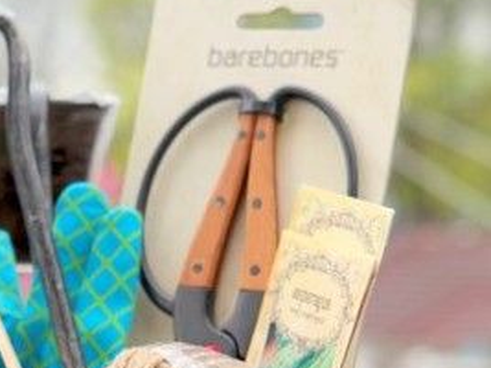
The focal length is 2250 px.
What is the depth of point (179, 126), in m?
1.071
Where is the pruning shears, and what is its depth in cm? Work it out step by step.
Pixel: (223, 214)
Endpoints: (194, 343), (278, 89)
Size in pixels = √((278 - 194)² + (343 - 89)²) = 268 px
Real size ≈ 12.4 cm
Distance from the camera = focal length × real size / size in pixels = 2250 × 12.4 / 268 = 104.1 cm
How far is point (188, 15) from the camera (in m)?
1.088
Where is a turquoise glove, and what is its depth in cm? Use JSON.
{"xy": [28, 324], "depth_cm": 101.4}
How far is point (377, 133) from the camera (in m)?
1.020
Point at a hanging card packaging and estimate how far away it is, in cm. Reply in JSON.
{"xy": [263, 63], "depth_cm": 106.3}
